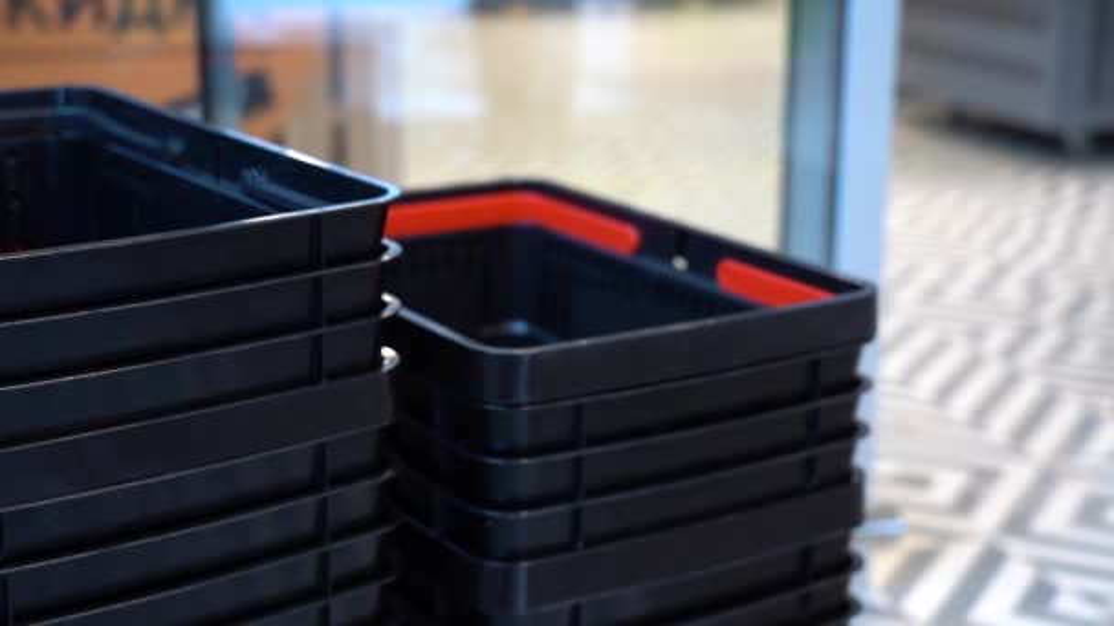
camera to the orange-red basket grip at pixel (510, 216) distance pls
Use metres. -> 1.978 m.
